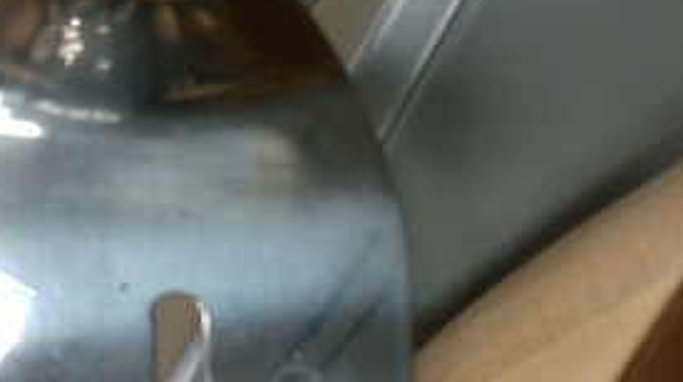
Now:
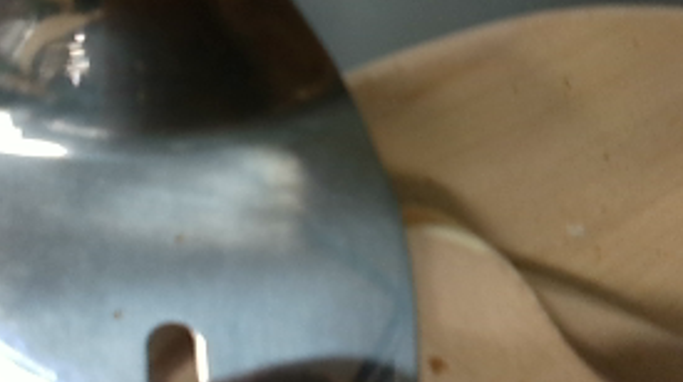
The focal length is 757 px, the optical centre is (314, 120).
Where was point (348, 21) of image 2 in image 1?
out of view
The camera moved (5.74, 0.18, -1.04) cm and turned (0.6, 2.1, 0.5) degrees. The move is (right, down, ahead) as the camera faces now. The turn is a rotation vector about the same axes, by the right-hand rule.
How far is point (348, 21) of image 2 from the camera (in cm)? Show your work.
Same point in image 1: out of view, so can't triangulate
Depth ≈ 12.3 cm
